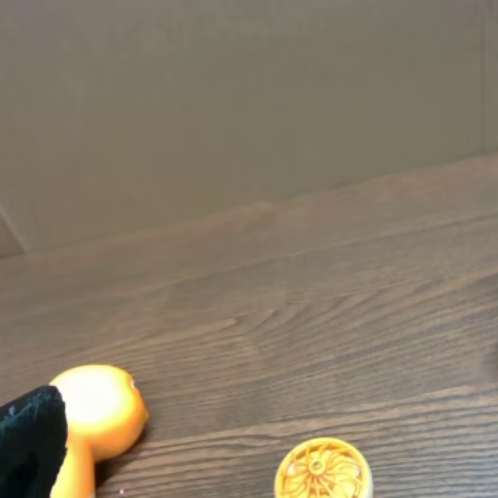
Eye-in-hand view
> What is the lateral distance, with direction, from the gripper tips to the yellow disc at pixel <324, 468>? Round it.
right 2 cm
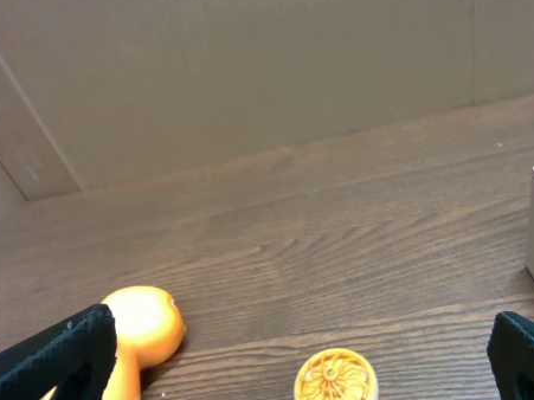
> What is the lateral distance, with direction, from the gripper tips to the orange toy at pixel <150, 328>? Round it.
left 11 cm
